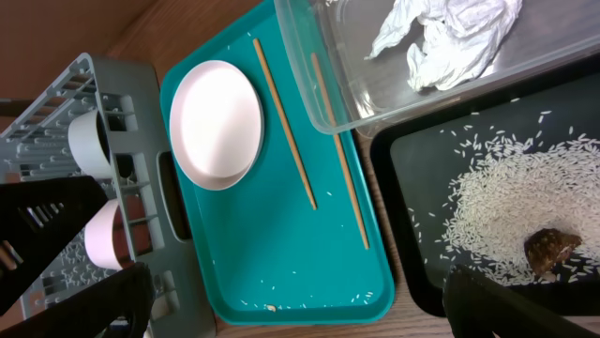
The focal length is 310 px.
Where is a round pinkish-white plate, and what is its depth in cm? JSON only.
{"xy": [216, 120], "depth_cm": 46.2}
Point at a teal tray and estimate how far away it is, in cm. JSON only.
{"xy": [284, 257], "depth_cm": 41.6}
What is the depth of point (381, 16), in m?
0.32
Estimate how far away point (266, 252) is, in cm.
43.2
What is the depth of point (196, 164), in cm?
48.7
